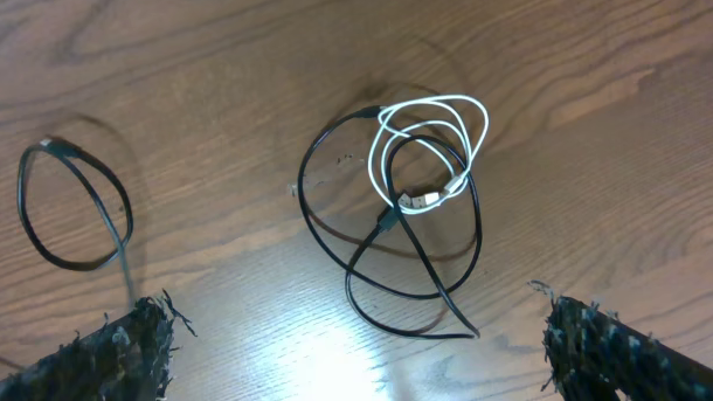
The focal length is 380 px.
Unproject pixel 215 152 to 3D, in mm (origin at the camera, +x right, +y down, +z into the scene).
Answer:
(-138, -47, 367)

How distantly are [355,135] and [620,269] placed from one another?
311 mm

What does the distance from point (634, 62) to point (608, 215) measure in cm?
15.7

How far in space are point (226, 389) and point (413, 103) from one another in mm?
346

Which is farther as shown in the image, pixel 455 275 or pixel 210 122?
pixel 455 275

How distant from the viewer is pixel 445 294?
15.40 inches

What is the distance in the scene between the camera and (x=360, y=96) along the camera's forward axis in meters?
0.371

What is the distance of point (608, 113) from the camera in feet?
1.268

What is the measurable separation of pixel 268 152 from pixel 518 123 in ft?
0.823

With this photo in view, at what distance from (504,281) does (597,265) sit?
0.101m

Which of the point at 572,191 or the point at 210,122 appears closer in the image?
the point at 210,122

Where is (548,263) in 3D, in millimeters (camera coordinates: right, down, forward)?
(200, 66, 396)

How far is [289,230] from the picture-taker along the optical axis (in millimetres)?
378

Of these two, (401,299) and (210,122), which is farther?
(401,299)

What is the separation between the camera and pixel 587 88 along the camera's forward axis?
1.257ft

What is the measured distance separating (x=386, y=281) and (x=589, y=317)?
311mm

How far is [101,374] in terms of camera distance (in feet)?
0.229

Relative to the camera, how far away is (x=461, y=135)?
0.375 meters

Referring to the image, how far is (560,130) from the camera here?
385 mm

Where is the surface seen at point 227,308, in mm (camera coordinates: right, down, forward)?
(-131, 109, 381)

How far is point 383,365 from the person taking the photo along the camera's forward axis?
1.299 feet
